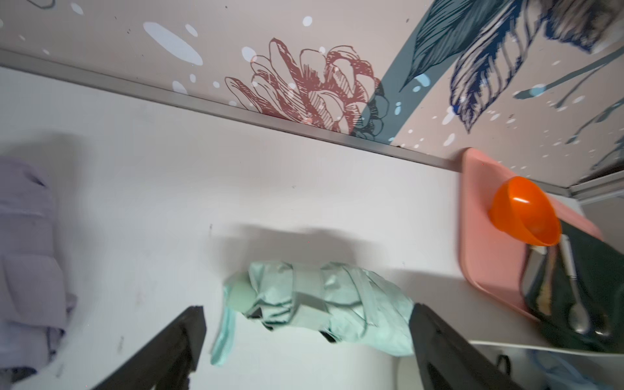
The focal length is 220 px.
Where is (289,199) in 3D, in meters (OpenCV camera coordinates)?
(-0.026, 0.011, 0.297)

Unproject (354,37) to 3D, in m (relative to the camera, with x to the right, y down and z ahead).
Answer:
(0.058, -0.180, 0.275)

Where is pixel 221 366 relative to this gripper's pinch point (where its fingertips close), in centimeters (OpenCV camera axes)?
(-8.4, 10.9, 11.5)

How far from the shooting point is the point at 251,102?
1.138ft

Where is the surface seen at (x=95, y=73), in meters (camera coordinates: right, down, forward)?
(-0.284, -0.146, 0.291)

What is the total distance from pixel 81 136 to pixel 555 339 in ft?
2.287

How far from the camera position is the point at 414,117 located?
1.270ft

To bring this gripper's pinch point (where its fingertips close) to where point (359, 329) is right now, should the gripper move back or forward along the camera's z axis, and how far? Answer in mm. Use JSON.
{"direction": "forward", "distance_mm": 104}

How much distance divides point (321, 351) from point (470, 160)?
43.5 centimetres

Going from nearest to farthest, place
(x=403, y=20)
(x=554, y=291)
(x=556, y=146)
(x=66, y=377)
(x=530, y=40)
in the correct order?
(x=66, y=377)
(x=403, y=20)
(x=530, y=40)
(x=554, y=291)
(x=556, y=146)

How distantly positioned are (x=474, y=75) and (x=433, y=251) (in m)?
0.255

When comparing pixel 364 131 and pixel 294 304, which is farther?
pixel 364 131

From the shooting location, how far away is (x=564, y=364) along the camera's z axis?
274 mm

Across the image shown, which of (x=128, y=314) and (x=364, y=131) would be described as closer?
(x=128, y=314)

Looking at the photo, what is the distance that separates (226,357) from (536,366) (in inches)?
16.47

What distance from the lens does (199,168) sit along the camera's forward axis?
274 mm

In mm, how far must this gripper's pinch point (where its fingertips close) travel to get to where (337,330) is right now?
130

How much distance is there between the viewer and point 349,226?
31.2 centimetres

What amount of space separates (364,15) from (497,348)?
1.476ft

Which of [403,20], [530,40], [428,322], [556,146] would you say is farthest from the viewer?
[556,146]

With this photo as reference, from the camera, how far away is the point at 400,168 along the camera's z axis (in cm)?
38.5

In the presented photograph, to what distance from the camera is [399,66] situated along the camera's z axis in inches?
12.14

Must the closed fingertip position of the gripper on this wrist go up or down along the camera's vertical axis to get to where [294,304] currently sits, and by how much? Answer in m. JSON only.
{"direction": "down", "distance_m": 0.045}

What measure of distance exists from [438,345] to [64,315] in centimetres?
26.0

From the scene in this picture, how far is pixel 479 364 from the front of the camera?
0.205ft

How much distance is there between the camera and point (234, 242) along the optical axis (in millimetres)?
255

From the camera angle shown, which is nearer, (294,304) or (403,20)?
(294,304)
